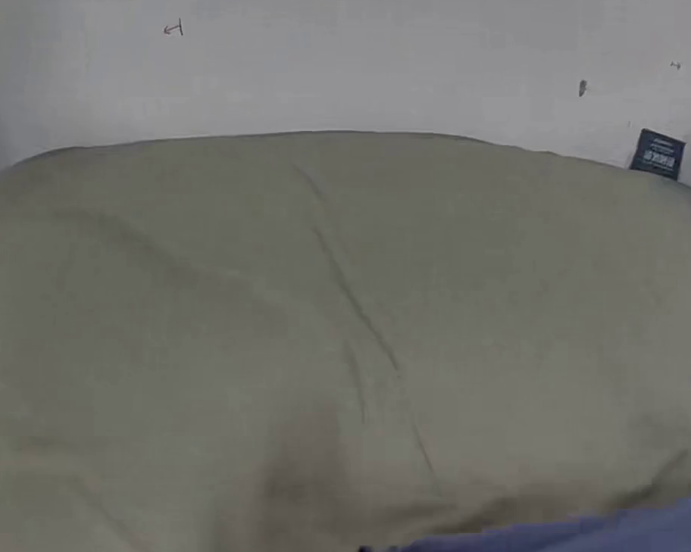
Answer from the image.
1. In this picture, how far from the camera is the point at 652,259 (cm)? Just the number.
53.9
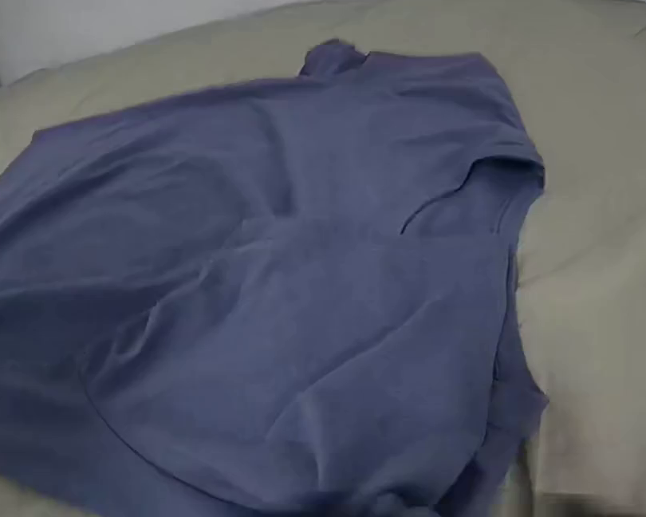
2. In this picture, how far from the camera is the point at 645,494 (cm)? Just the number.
13.1
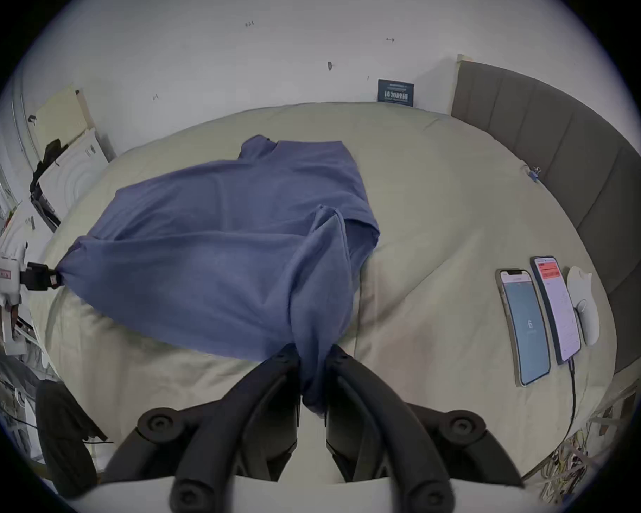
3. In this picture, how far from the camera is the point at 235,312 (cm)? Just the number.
16.6
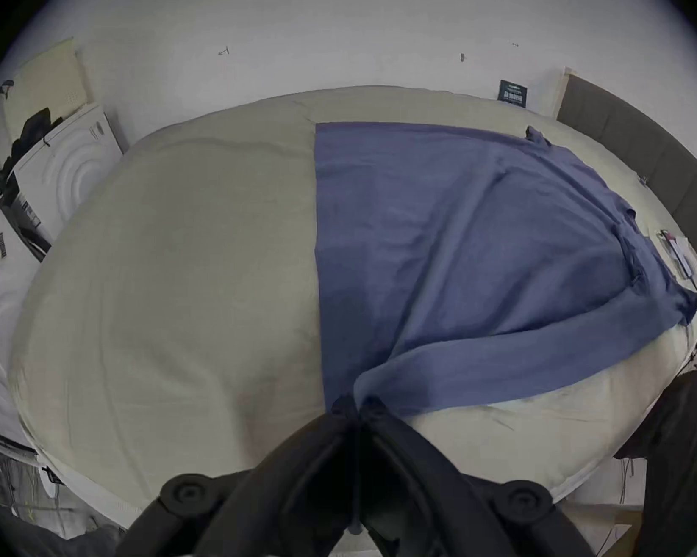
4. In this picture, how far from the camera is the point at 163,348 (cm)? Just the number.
16.1
